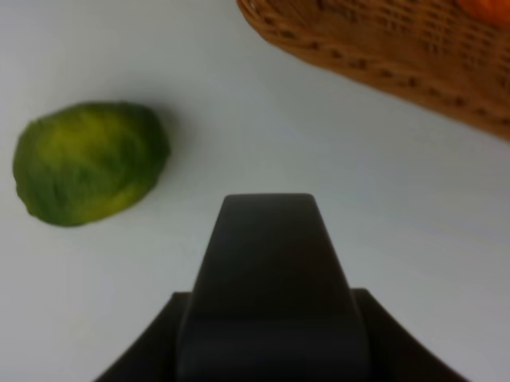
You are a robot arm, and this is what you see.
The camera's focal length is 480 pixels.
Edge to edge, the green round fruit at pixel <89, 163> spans 6 cm.
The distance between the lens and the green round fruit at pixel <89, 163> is 24 cm.
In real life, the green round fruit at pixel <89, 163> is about 8 cm long.
